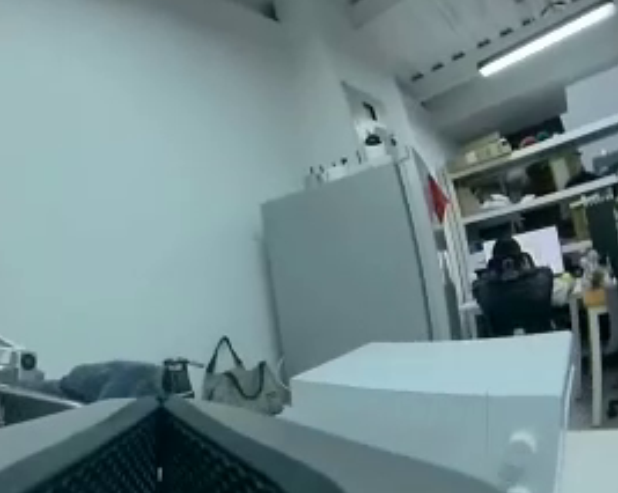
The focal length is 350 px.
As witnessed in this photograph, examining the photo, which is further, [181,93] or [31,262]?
[181,93]

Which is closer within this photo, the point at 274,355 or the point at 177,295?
the point at 177,295

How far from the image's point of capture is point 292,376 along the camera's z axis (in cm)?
117.7

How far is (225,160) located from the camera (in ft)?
4.375

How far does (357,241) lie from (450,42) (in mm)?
2733

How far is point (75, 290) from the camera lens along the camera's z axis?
0.801m

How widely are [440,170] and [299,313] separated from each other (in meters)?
2.715

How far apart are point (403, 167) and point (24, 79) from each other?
3.782ft

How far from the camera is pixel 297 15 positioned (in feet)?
5.958

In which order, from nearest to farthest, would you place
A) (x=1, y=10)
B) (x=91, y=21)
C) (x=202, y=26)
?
(x=1, y=10), (x=91, y=21), (x=202, y=26)

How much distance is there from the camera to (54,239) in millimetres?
774

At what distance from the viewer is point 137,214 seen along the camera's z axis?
996 mm

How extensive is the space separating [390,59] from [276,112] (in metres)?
1.847

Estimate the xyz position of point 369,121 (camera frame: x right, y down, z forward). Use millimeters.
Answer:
(337, -645, 1891)

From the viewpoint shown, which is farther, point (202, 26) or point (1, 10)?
point (202, 26)

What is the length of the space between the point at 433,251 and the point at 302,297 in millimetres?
423

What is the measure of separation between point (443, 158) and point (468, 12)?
1.443m

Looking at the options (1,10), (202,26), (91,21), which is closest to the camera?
(1,10)

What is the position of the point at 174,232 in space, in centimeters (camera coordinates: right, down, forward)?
(-42.7, -4.5, 108.9)

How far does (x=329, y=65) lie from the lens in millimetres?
1738

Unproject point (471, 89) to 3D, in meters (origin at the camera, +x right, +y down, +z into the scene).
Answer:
(1.670, -1.486, 3.459)

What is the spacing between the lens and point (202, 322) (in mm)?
1109

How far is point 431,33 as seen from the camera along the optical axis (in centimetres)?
272.5
